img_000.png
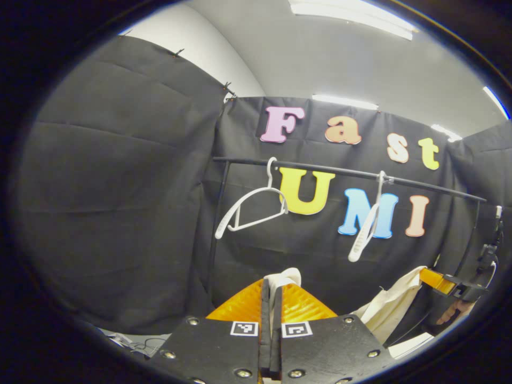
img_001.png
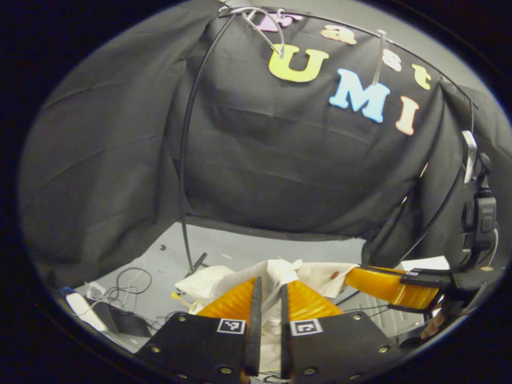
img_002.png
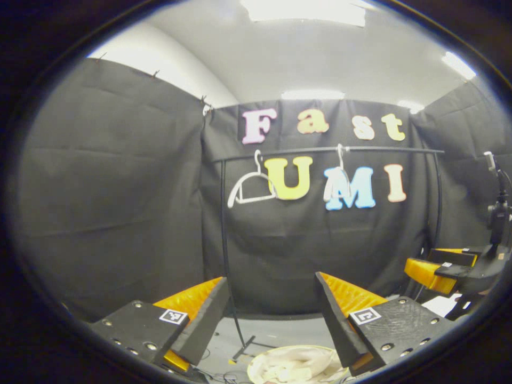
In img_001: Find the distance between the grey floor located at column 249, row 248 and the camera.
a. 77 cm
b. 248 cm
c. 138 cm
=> c.
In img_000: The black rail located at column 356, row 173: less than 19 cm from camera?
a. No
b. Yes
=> a.
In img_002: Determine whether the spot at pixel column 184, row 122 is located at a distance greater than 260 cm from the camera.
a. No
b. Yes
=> a.
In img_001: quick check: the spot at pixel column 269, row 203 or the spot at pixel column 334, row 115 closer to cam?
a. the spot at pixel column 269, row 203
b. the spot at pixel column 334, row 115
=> b.
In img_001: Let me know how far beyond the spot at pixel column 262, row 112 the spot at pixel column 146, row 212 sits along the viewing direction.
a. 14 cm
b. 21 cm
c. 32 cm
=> a.
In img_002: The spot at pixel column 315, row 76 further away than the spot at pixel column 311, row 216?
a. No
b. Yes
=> b.
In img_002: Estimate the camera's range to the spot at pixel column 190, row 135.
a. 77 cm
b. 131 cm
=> b.
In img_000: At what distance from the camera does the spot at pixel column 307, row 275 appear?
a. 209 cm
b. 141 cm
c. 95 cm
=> c.
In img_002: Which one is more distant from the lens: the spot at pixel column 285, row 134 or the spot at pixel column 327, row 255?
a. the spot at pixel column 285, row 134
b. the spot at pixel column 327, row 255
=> a.
